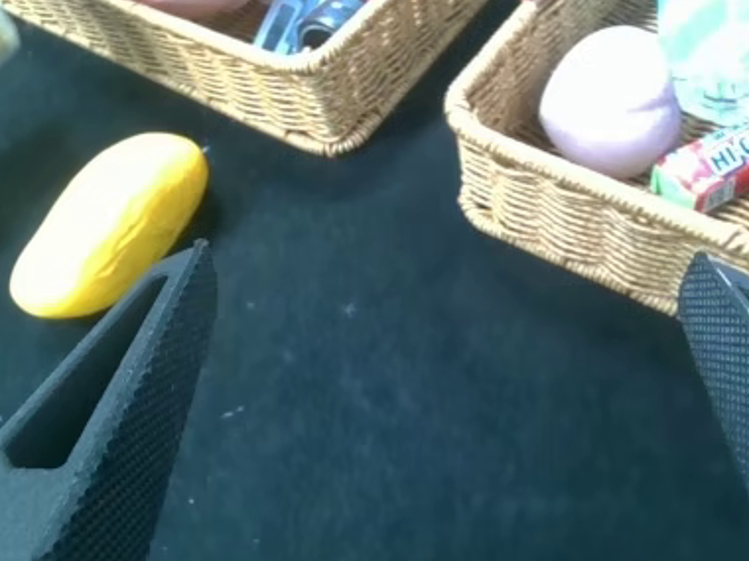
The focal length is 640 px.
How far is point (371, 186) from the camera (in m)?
0.349
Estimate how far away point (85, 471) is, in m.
0.079
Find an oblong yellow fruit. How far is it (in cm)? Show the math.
Location: (121, 213)
Edge pixels: (25, 310), (192, 143)
Apparent size = √((192 − 25)² + (310 − 143)²) = 236 px
Real size ≈ 11.9 cm
Distance from the camera = focal length × real size / apparent size = 640 × 11.9 / 236 = 32.3 cm
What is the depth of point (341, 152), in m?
0.365
